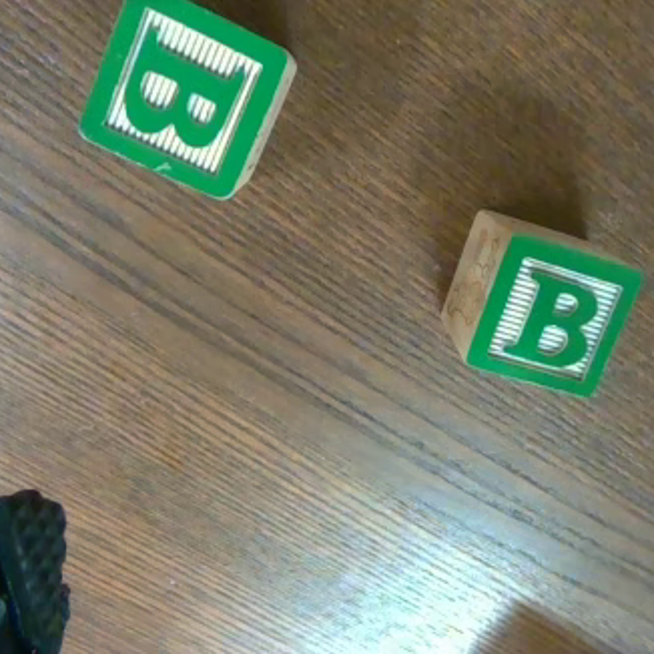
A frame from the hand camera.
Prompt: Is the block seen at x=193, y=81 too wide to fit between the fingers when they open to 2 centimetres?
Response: yes

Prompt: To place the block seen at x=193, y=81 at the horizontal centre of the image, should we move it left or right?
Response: right

